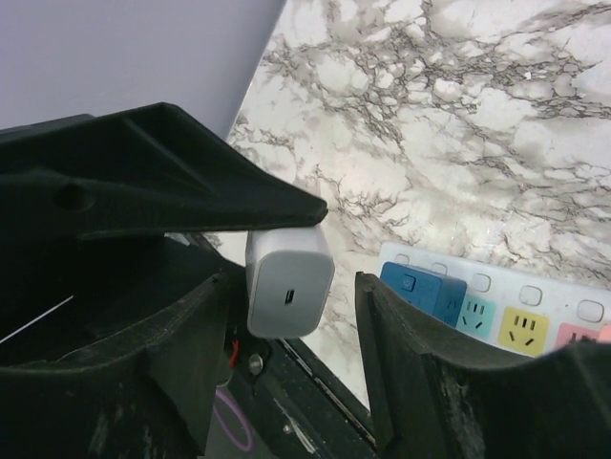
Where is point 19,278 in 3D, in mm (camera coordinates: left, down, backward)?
(96, 16, -123)

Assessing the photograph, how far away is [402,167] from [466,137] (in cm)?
7.9

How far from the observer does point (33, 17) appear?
0.51 meters

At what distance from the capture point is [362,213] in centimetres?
48.3

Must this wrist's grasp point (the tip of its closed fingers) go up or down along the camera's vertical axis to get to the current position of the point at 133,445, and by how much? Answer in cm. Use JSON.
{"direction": "down", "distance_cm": 2.1}

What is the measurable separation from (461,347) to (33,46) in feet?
2.23

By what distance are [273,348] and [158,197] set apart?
472 millimetres

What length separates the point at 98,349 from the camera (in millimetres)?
76

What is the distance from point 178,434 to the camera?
0.09 meters

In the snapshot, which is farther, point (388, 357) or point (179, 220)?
point (179, 220)

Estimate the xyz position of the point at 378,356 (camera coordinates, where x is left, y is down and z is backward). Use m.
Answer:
(-0.020, 0.035, -0.105)

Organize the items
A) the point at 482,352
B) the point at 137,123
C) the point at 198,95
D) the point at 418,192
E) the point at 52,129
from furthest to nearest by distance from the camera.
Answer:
the point at 198,95
the point at 418,192
the point at 137,123
the point at 52,129
the point at 482,352

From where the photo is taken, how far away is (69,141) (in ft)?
0.39

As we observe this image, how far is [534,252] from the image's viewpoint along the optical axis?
34.6cm

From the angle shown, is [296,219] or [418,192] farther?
[418,192]

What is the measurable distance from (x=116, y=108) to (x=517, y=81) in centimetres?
59.4

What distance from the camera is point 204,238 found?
0.71 metres

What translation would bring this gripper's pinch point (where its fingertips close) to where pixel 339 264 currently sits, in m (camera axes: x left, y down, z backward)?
(-0.047, 0.023, -0.346)

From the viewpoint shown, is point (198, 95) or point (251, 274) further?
point (198, 95)

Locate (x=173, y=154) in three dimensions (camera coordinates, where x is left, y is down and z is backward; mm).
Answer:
(49, -28, -135)

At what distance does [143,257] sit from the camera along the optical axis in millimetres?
169

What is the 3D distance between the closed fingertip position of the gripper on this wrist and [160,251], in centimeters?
6.9

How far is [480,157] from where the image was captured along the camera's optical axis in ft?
1.29

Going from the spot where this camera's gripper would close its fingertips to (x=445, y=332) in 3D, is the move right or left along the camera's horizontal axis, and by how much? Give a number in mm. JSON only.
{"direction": "right", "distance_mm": 37}

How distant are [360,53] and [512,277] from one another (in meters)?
0.37

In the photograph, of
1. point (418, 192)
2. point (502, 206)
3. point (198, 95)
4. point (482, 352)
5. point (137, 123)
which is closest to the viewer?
point (482, 352)

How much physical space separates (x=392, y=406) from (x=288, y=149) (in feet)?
1.77
